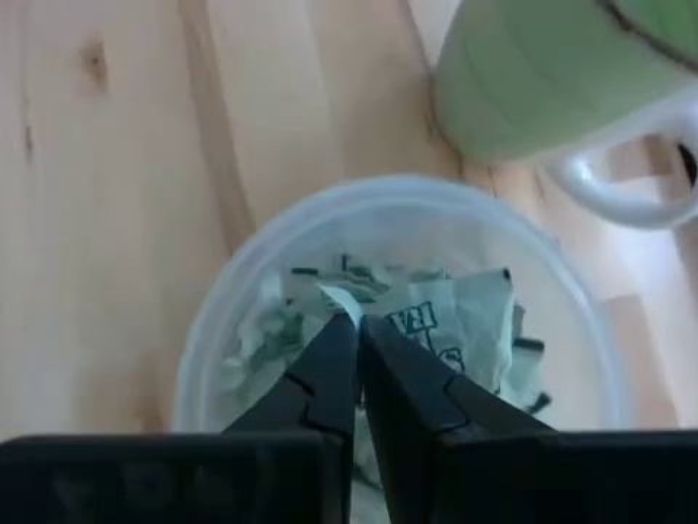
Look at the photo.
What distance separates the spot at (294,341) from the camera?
0.120 m

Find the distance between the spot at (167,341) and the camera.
0.171 m

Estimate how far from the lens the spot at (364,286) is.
0.123 m

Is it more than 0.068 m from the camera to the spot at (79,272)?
Yes

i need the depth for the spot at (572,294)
0.121 m

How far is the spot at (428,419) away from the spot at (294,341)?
0.059 m

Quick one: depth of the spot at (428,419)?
0.066 m

